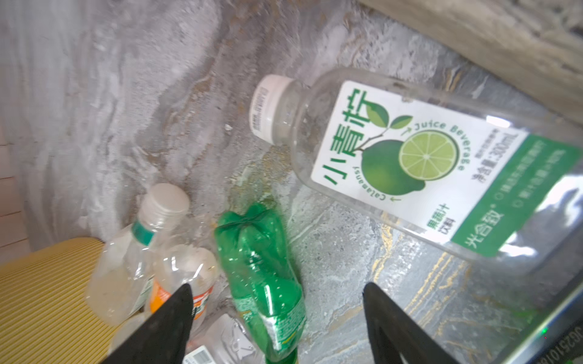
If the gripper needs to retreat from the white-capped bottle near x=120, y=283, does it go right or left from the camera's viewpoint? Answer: Right
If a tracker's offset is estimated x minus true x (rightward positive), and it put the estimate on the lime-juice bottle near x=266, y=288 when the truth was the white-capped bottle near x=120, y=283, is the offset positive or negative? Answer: Positive
